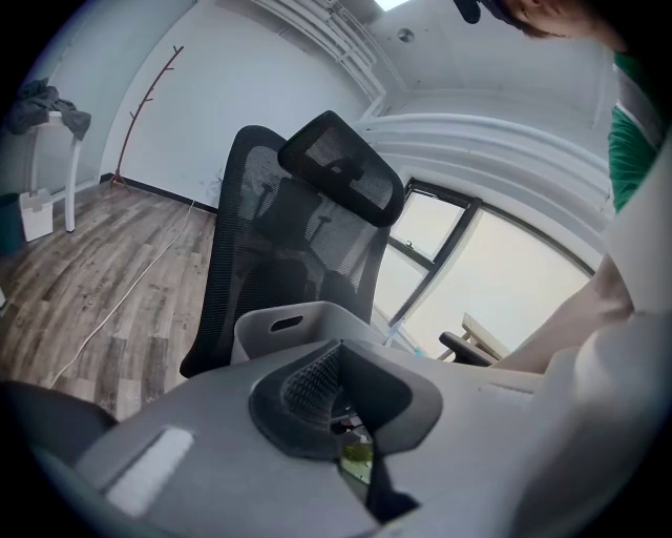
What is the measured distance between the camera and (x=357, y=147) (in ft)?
1.112

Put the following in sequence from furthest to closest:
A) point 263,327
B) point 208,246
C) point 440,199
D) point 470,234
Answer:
1. point 440,199
2. point 470,234
3. point 208,246
4. point 263,327

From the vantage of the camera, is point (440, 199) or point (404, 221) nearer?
point (440, 199)

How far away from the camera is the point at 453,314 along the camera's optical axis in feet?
4.423

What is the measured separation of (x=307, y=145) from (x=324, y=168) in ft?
0.228

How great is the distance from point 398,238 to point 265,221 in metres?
1.950

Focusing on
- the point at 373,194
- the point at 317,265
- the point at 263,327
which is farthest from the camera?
the point at 373,194

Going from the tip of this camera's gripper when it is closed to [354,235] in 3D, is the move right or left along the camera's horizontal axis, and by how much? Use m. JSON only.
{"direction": "right", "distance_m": 0.037}

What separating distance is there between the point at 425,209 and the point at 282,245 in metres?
1.986

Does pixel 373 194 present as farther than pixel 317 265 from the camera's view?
Yes

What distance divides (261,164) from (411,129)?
1.828m

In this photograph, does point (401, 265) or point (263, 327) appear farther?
point (401, 265)

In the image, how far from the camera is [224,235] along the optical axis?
0.230m

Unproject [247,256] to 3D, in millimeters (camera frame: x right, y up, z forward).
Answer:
(-162, 13, 260)

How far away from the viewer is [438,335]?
1.398 m

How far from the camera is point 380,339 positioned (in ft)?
0.985

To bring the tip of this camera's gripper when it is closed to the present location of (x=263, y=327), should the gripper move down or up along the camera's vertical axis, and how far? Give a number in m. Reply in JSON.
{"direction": "down", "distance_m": 0.041}

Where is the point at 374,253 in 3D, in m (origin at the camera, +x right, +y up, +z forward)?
(0.114, 0.034, 0.491)

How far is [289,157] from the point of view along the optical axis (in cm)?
26.1

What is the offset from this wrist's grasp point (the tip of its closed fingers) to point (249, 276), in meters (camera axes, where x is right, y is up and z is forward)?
(-0.167, 0.031, 0.152)

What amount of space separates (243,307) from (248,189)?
0.214 meters

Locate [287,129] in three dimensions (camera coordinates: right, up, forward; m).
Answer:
(-0.669, 1.772, 1.661)

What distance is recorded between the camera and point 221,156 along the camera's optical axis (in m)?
1.450

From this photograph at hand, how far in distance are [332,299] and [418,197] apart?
2.049m

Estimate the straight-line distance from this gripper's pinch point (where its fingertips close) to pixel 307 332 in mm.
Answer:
259

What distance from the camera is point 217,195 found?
52.54 inches

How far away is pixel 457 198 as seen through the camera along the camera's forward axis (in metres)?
1.437
